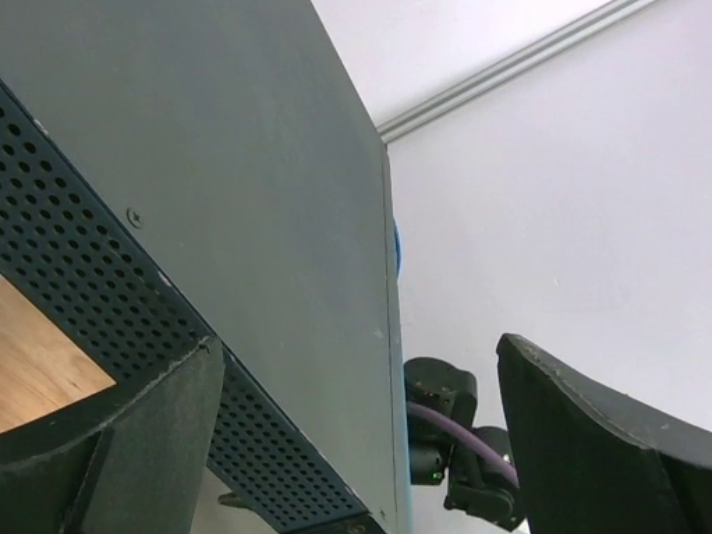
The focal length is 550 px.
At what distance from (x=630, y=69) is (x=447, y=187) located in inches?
13.95

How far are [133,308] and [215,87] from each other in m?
0.113

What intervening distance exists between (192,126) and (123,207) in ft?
0.212

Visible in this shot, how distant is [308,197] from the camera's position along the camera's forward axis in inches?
11.43

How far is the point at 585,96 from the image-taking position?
924mm

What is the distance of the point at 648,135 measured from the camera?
887 millimetres

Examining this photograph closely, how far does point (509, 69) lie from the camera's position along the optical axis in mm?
952

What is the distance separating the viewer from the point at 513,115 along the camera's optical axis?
3.162ft

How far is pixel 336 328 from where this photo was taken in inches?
10.08

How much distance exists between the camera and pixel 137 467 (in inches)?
3.67

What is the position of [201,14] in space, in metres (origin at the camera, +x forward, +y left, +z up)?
(0.244, 0.069, 0.113)

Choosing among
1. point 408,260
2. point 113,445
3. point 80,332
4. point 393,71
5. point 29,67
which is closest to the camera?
point 113,445

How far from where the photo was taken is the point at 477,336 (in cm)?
95.2

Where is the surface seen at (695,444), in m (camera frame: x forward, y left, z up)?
(0.075, -0.048, -0.025)

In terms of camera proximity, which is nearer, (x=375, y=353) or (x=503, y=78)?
(x=375, y=353)

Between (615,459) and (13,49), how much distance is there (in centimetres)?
15.1

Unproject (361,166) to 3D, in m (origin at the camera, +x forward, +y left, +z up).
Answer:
(0.442, -0.004, 0.081)

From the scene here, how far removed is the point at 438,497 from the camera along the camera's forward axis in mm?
956

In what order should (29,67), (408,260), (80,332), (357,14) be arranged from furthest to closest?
(408,260) → (357,14) → (80,332) → (29,67)

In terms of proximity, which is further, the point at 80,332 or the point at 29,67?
the point at 80,332

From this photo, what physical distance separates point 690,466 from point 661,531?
10 millimetres

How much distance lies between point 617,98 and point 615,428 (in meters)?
0.964

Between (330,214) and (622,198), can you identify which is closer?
(330,214)
